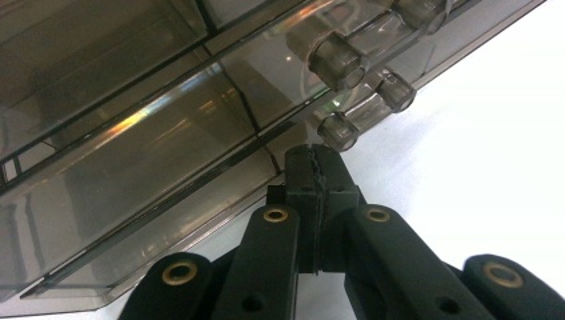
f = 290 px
Operator: From where this photo was taken, how far away is pixel (416,160) in millimetres? Roughly is fine.
Robot: 110 mm
Operator: From where this photo was taken, how far away is the box near (133,134) in millimetres? Roughly is fine.
Robot: 58 mm
Operator: From where this photo was taken, how far away is pixel (448,182) in millimetres? Roughly is fine.
Robot: 105 mm
Operator: From where this photo was taken, how far away is pixel (89,198) in millimetres? Roughly is fine.
Robot: 64 mm
Operator: From where this photo was taken, how far away is pixel (364,150) in millimetres? Roughly is fine.
Robot: 114 mm
